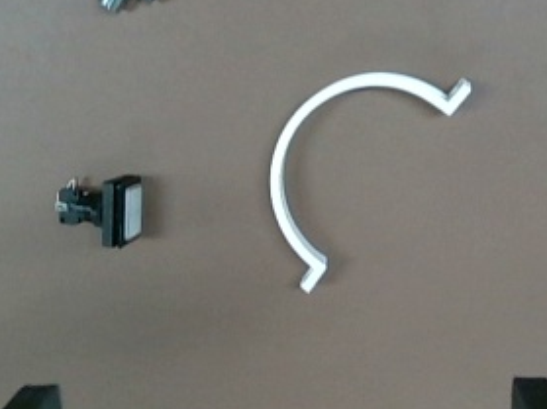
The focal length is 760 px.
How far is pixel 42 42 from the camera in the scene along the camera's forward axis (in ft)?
1.912

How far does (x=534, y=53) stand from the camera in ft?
1.776

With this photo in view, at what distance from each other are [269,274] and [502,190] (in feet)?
0.627

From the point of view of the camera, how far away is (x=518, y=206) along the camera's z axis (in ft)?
1.868

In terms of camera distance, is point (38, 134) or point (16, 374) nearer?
point (38, 134)

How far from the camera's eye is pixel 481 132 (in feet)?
1.835

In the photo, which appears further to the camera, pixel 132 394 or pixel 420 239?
pixel 132 394

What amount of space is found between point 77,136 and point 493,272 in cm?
33.7

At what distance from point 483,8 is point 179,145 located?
0.825ft

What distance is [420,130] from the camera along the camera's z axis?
0.564m

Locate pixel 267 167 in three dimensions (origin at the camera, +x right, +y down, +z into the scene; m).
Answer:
(-0.004, -0.029, 0.585)

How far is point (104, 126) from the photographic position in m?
0.593

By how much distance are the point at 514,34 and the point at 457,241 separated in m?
0.163

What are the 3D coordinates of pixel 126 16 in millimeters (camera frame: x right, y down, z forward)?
(-110, -142, 571)

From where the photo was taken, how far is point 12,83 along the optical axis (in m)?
0.593

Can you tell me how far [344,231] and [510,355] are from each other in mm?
163

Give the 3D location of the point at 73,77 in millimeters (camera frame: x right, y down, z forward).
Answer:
(-152, -98, 586)

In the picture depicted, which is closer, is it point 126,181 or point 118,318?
point 126,181

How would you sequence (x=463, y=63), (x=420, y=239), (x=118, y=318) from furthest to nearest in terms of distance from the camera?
(x=118, y=318) > (x=420, y=239) > (x=463, y=63)

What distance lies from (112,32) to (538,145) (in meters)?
0.332

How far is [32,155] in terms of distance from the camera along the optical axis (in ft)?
1.983

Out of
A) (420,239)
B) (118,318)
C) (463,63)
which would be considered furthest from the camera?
(118,318)

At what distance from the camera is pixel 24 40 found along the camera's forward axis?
0.584 meters
